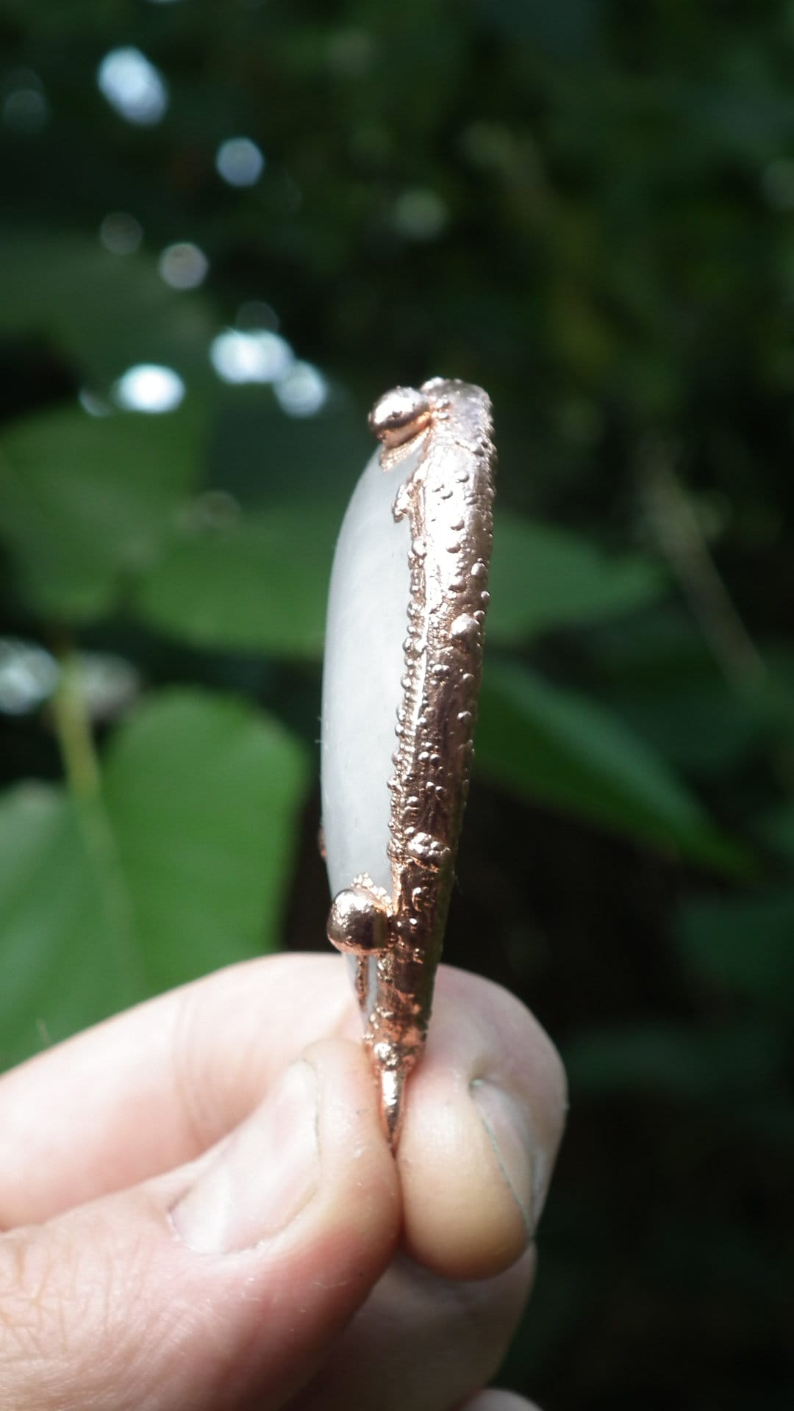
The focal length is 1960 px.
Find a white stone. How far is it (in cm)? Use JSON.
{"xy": [365, 677], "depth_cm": 12.2}
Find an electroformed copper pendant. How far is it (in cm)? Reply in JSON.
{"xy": [401, 705], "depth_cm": 11.8}
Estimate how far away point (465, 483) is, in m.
0.120
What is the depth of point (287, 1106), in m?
0.125
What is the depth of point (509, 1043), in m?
0.133
